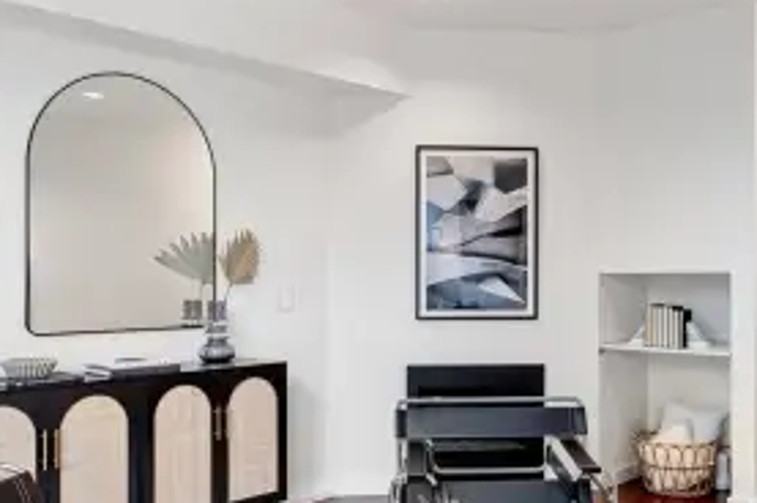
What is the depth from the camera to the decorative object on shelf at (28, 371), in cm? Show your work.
Opposite edges: (1, 369), (56, 368)
Physical span parallel to the image plane ≈ 22.2 cm
Span in pixels = √((56 - 1)² + (369 - 368)²) = 55 px
Focal length ≈ 930 px
Depth = focal length · physical span / span in pixels = 930 · 22.2 / 55 = 375.4 cm
